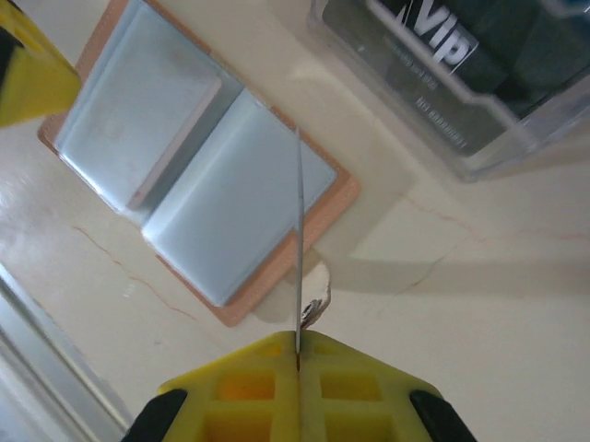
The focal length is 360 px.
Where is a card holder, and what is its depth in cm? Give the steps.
Position in the image: (169, 135)
Edge pixels: (85, 49), (294, 259)
Apparent size = √((294 - 85)² + (259 - 49)²) = 296 px
Actual size ≈ 15.9 cm
Depth = focal length · actual size / apparent size = 360 · 15.9 / 296 = 19.3 cm
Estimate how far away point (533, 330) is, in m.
0.163
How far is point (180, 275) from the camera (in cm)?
19.4
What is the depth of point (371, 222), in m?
0.173
